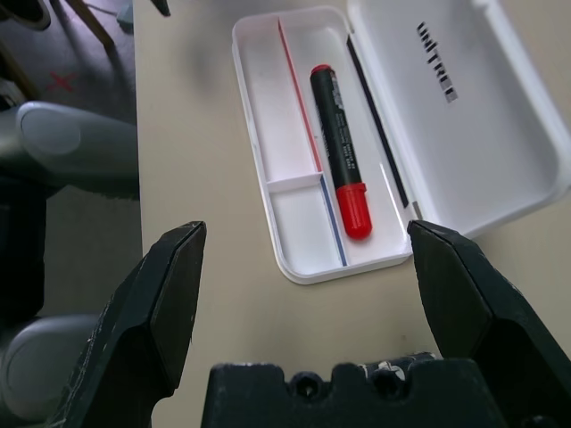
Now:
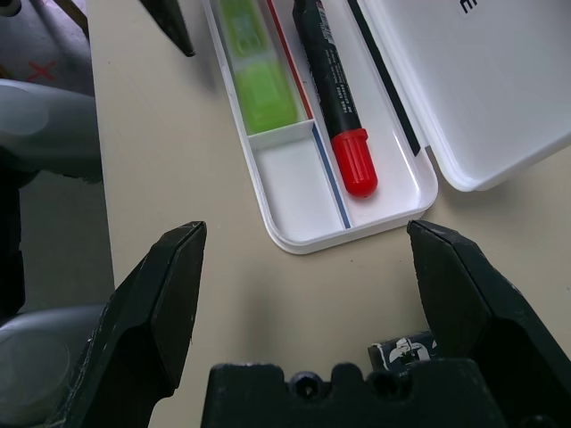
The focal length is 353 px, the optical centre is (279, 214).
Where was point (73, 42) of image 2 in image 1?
[94, 57]
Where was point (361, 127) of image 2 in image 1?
[361, 181]
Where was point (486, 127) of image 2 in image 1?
[461, 194]
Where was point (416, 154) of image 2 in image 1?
[405, 208]
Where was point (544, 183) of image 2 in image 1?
[511, 238]
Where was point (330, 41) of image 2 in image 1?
[340, 106]
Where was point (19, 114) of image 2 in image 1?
[55, 135]
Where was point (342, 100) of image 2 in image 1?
[347, 157]
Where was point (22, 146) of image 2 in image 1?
[55, 164]
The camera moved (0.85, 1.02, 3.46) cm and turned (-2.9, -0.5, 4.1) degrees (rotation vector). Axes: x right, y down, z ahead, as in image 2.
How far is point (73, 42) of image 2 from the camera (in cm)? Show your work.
In image 1: (94, 57)
Lens distortion: small
Without the rotation = (94, 57) rotated by (2.9, 0.5, -4.1) degrees = (82, 50)
Shift in x = 82 - 73 = 9 px, too small to triangulate
Depth by eye ≈ 116.3 cm
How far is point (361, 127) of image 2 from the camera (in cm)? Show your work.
In image 1: (361, 181)
Lens distortion: small
Without the rotation = (361, 181) rotated by (2.9, 0.5, -4.1) degrees = (362, 157)
Shift in y = 157 - 127 = 30 px
Pixels from centre = 157 - 214 = -57 px
Depth = (focal length * move down - pixels from centre * move ahead) / shift = (353 * 1.02 - (-57) * 3.46) / 30 = (360.06 - (-197.22)) / 30 = 557.28 / 30 = 18.6 cm
